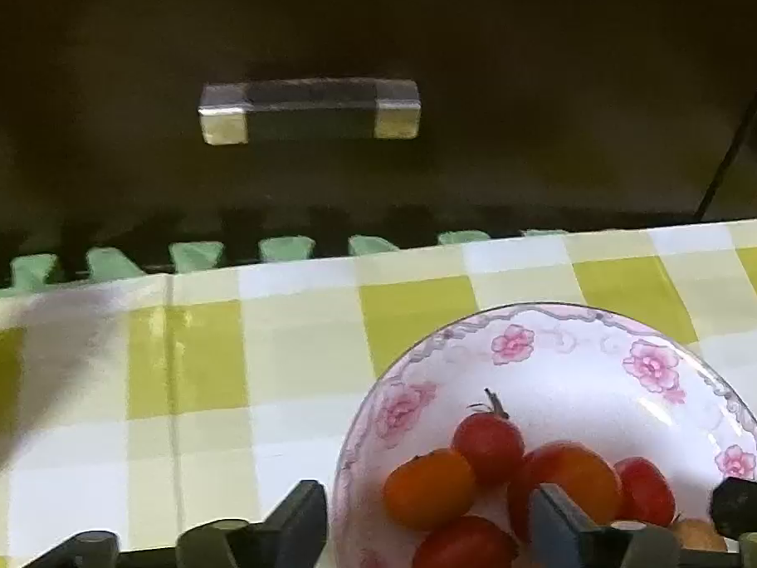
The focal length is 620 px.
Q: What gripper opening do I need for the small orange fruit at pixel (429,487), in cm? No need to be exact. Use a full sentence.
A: For the small orange fruit at pixel (429,487), the width is 3 centimetres.
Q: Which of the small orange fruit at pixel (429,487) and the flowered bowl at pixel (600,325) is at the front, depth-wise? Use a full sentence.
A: Of the small orange fruit at pixel (429,487) and the flowered bowl at pixel (600,325), the shallower in depth is the small orange fruit.
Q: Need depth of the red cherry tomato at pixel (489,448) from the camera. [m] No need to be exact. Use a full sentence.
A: The red cherry tomato at pixel (489,448) has a depth from the camera of 0.23 metres.
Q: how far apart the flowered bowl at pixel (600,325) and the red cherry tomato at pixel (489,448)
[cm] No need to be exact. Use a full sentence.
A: From the flowered bowl at pixel (600,325) to the red cherry tomato at pixel (489,448) it is 8 centimetres.
